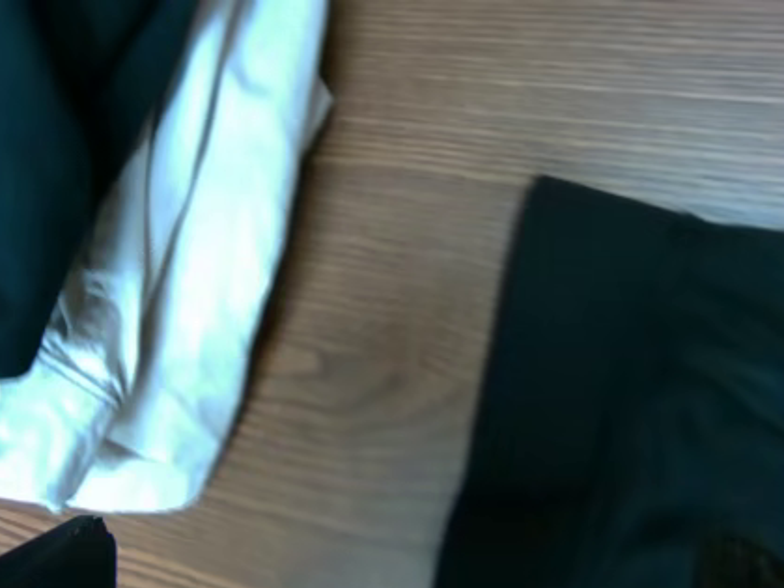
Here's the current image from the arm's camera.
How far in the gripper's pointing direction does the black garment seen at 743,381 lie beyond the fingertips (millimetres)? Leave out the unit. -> 136
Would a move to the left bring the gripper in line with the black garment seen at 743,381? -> No.
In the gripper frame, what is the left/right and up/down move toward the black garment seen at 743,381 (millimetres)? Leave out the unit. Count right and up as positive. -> 134, -48
